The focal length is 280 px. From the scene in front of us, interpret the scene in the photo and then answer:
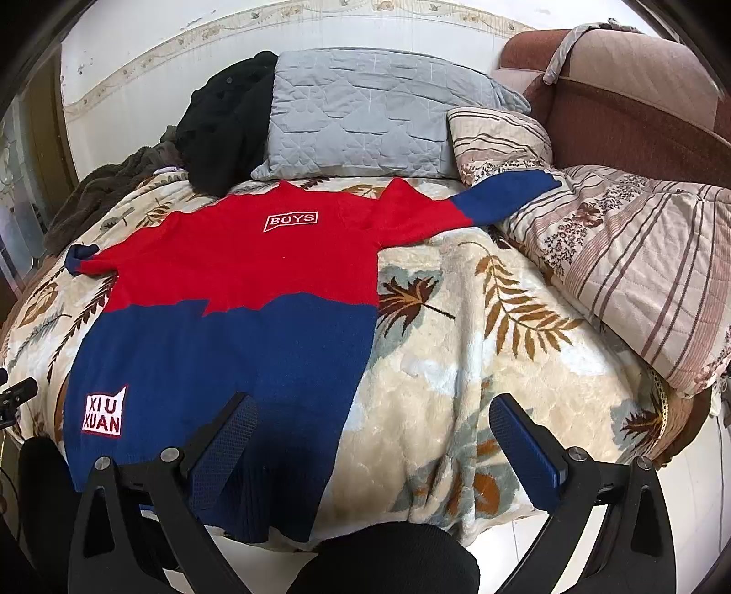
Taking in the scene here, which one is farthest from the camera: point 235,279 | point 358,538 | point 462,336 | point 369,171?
point 369,171

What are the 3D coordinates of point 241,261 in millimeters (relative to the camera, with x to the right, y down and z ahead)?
(-166, -65, 330)

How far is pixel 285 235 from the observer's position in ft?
1.237

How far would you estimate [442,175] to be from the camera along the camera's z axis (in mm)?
555

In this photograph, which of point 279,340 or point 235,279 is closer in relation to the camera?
point 279,340

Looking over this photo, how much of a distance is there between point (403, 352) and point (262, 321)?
0.131m

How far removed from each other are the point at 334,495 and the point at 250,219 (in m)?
0.411

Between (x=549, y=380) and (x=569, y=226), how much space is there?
213 millimetres

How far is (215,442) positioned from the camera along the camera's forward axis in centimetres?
7.2

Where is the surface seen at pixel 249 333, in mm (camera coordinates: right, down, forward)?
(-110, 20, 239)

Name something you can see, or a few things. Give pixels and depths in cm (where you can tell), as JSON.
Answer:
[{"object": "bed", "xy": [457, 393], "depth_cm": 20.9}, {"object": "white wall", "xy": [182, 55]}, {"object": "grey quilted pillow", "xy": [365, 114], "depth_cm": 49.2}, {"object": "cream leaf-print blanket", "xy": [457, 329], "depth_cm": 24.9}, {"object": "red-and-blue sweater", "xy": [237, 292], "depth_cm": 28.3}, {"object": "brown upholstered sofa", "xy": [639, 105]}]

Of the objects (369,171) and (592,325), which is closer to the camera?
(592,325)

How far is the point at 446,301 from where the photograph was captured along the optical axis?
28.1 cm

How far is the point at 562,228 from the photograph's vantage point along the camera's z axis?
0.966 ft

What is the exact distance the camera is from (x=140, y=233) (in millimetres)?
384

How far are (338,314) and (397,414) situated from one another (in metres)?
0.099

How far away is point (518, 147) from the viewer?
1.521 ft

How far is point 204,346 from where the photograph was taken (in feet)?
0.755
